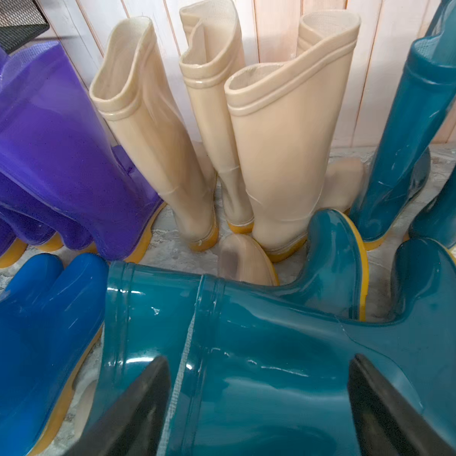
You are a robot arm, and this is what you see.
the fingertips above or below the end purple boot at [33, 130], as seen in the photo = below
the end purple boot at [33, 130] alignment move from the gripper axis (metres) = left by 0.222 / up by 0.054
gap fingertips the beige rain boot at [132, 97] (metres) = 0.221
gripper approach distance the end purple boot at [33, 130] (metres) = 0.195
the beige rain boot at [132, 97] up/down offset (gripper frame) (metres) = up by 0.082
